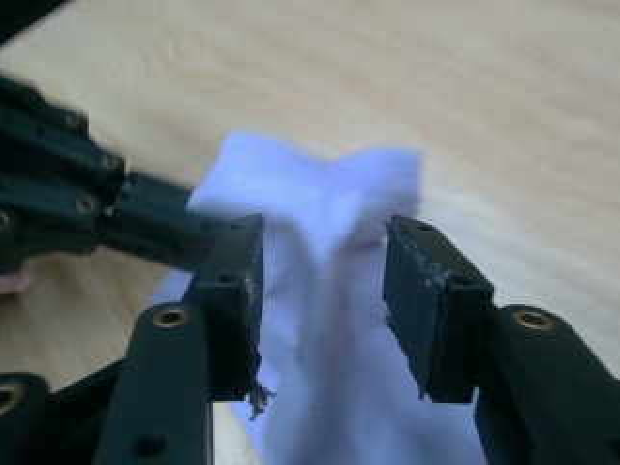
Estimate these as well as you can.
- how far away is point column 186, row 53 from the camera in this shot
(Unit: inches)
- 11.6 in
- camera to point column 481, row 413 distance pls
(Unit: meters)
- 0.073 m
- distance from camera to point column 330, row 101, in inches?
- 9.1 in
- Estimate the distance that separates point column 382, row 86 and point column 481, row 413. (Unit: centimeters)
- 19.2 cm
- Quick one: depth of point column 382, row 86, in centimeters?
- 23.0 cm
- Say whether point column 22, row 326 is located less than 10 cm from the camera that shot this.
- no
